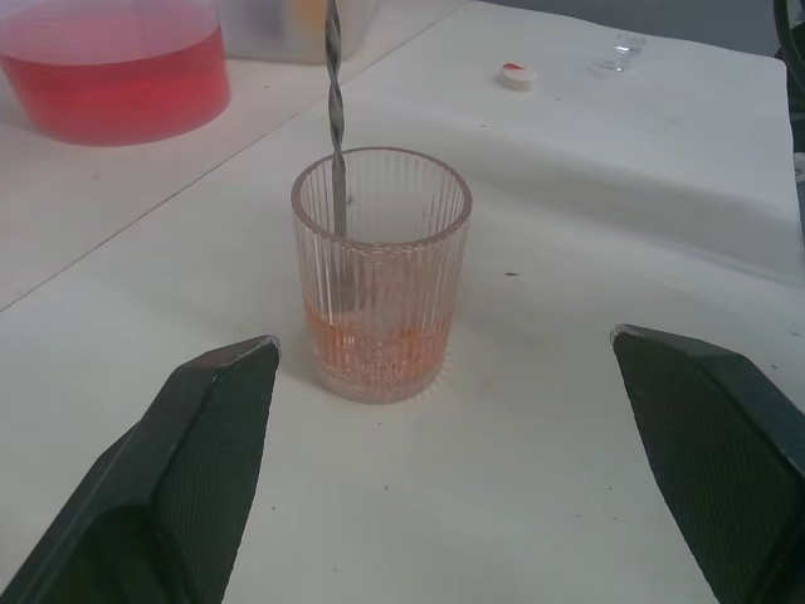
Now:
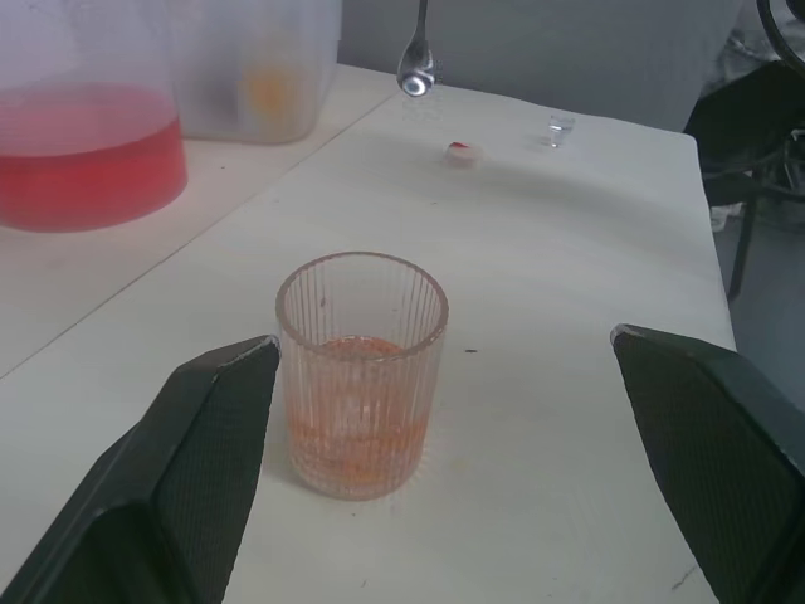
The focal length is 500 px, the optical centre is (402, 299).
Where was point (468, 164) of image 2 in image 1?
[523, 86]
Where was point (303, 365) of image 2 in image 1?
[322, 259]
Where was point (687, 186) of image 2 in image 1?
[769, 113]
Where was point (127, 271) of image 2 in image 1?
[169, 183]
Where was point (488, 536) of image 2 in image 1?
[507, 448]
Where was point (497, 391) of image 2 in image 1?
[530, 311]
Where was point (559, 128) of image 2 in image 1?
[626, 50]
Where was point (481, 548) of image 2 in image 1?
[498, 458]
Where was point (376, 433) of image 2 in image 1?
[396, 335]
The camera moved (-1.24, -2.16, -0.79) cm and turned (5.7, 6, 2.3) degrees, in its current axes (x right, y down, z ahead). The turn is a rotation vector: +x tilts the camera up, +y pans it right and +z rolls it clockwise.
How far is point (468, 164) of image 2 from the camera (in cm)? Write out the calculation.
In image 1: (523, 86)
Lens distortion: small
Without the rotation = (523, 86) rotated by (-5.7, -6, -2.3) degrees = (458, 142)
Disparity in y = 142 - 164 = -22 px
Pixels from centre = 142 - 299 = -157 px
Depth = (focal length · move down - pixels from centre · move ahead) / disparity = (500 · (-2.16) - (-157) · (-0.79)) / (-22) = (-1080 - 124.03) / (-22) = -1204.03 / (-22) = 54.7 cm
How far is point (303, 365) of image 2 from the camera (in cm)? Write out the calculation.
In image 1: (322, 259)
Lens distortion: small
Without the rotation = (322, 259) rotated by (-5.7, -6, -2.3) degrees = (267, 313)
Disparity in y = 313 - 365 = -52 px
Pixels from centre = 313 - 299 = 14 px
Depth = (focal length · move down - pixels from centre · move ahead) / disparity = (500 · (-2.16) - 14 · (-0.79)) / (-52) = (-1080 - (-11.06)) / (-52) = -1068.94 / (-52) = 20.6 cm
